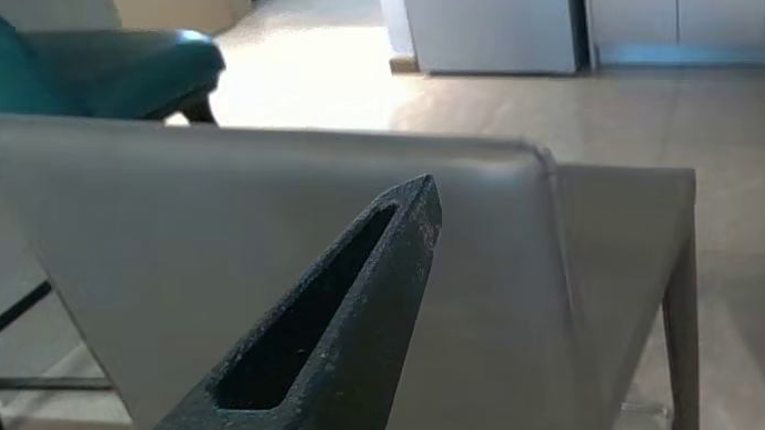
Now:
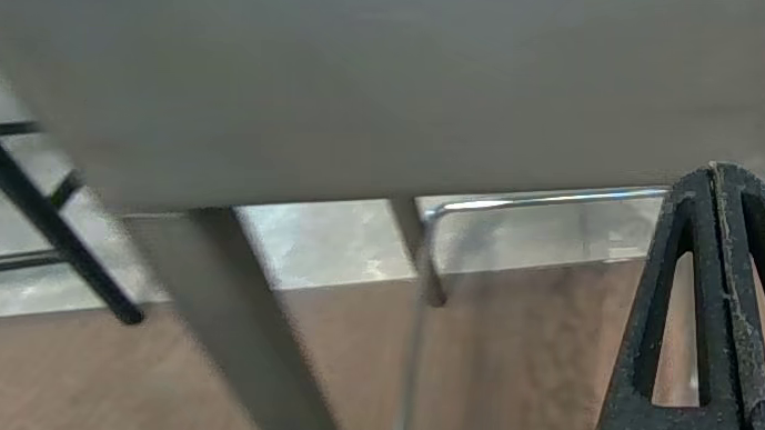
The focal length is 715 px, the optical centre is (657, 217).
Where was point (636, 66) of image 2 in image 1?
[488, 408]
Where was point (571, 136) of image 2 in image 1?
out of view
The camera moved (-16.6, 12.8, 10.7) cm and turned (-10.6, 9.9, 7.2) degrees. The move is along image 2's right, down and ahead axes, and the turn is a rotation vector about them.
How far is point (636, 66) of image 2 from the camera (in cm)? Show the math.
Same point in image 1: (488, 408)
Lens distortion: small
Corrected for the turn = (488, 408) rotated by (10.6, -9.9, -7.2) degrees = (377, 306)
Parallax in x = 377 - 636 = -259 px
Pixels from centre = 377 - 657 = -280 px
Depth = (focal length * move right - pixels from centre * move ahead) / parallax = (715 * (-16.6) - (-280) * 10.7) / (-259) = (-11869 - (-2996)) / (-259) = -8873 / (-259) = 34.3 cm
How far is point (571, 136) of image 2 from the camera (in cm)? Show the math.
Same point in image 1: out of view, so can't triangulate
Estimated depth ≈ 36.5 cm
